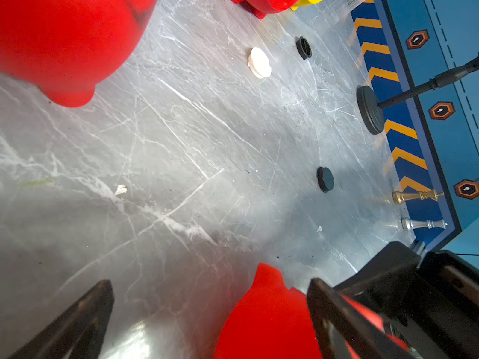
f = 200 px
the red plastic piggy bank at (59, 44) range from camera ... 7.4 cm
the red plastic piggy bank at (59, 44) left-right relation to gripper ... Left
Tool tip up/down in camera frame to the red plastic piggy bank at (59, 44) ... Up
